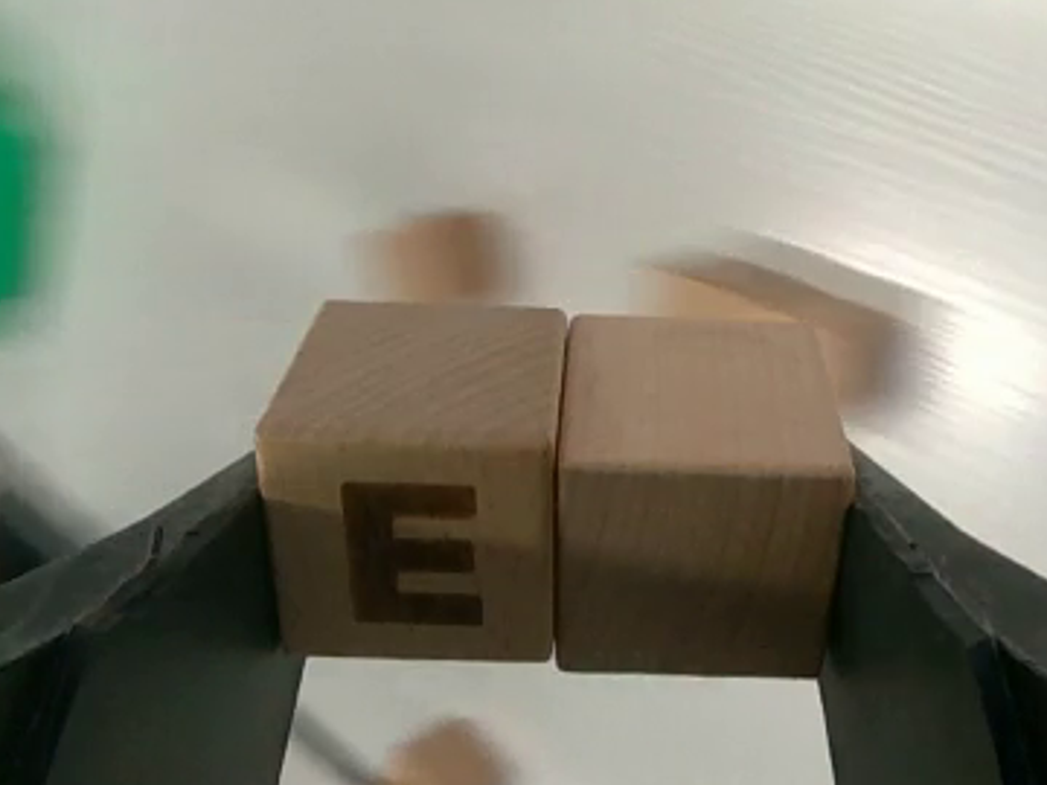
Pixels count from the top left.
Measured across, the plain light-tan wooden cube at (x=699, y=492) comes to 3.0 cm.
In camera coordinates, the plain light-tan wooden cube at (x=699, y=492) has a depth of 11.7 cm.
